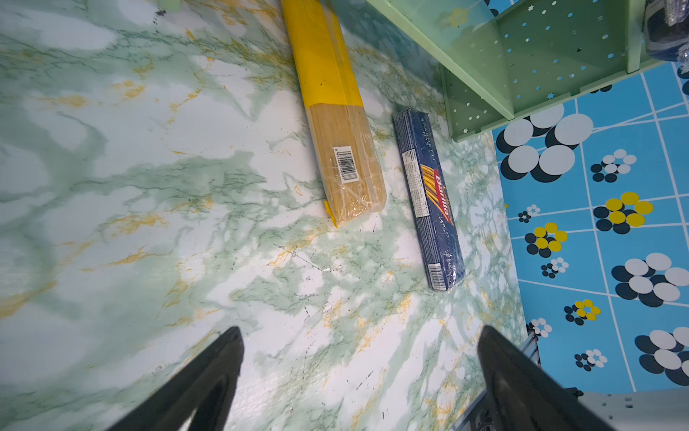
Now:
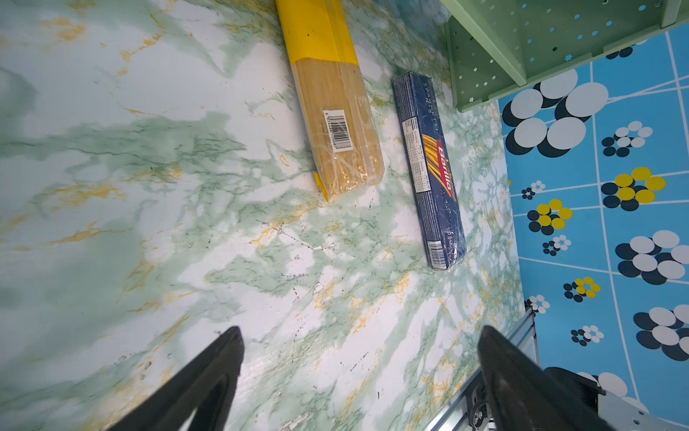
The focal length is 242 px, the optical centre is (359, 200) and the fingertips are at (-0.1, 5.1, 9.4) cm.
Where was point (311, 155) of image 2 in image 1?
[321, 185]
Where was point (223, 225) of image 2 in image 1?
[246, 249]
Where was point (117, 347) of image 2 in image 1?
[155, 358]
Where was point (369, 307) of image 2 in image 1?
[373, 327]
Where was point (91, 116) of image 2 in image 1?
[145, 158]
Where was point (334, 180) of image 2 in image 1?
[343, 208]
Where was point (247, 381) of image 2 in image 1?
[262, 395]
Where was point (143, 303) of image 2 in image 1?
[177, 318]
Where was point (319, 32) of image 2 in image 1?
[330, 81]
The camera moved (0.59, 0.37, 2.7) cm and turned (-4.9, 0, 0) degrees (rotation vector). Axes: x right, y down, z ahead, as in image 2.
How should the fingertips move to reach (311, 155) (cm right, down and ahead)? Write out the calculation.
Match in image 1: (321, 185)
Lens distortion: small
Without the rotation = (321, 185) rotated by (4.9, 0, 0) degrees = (321, 164)
Disparity in x = 321 − 311 = 10 px
Pixels from centre = 321 − 359 = -38 px
Depth = (focal length × move right − pixels from centre × move ahead) / disparity = (242 × 0.59 − (-38) × 2.7) / 10 = (142.78 − (-102.6)) / 10 = 245.38 / 10 = 24.5 cm
Right of the camera ≈ -4.9 cm
Down from the camera ≈ -4.2 cm
From the fingertips = (right, down, depth) − fingertips = (-4.9, -4.2, 24.5) − (-0.1, 5.1, 9.4) = (-4.8, -9.3, 15.1) cm
If I closed now, would that point be between the fingertips? no
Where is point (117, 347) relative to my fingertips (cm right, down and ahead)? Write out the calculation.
Match in image 1: (155, 358)
Lens distortion: small
Without the rotation = (155, 358) rotated by (4.9, 0, 0) degrees = (165, 330)
Disparity in x = 165 − 117 = 48 px
Pixels from centre = 165 − 359 = -194 px
Depth = (focal length × move right − pixels from centre × move ahead) / disparity = (242 × 0.59 − (-194) × 2.7) / 48 = (142.78 − (-523.8)) / 48 = 666.58 / 48 = 13.9 cm
Right of the camera ≈ -14.0 cm
Down from the camera ≈ 7.9 cm
From the fingertips = (right, down, depth) − fingertips = (-14.0, 7.9, 13.9) − (-0.1, 5.1, 9.4) = (-13.9, 2.8, 4.5) cm
If I closed now, would that point be between the fingertips? no
